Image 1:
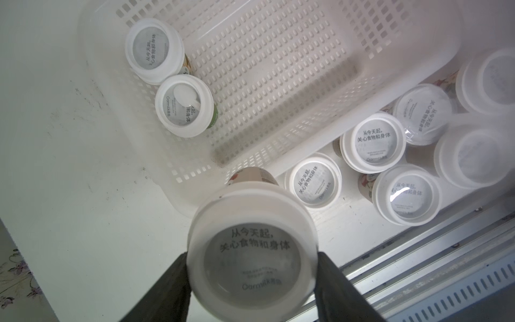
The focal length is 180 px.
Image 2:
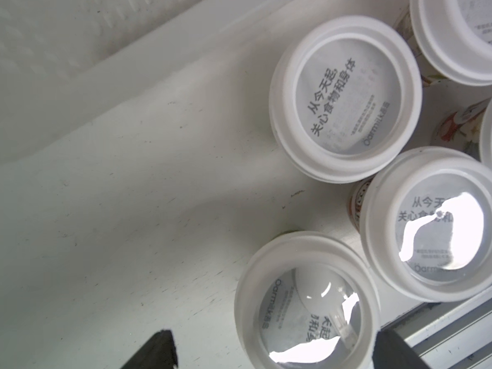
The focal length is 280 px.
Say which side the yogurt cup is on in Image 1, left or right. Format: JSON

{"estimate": "left"}

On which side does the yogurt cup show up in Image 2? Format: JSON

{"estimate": "right"}

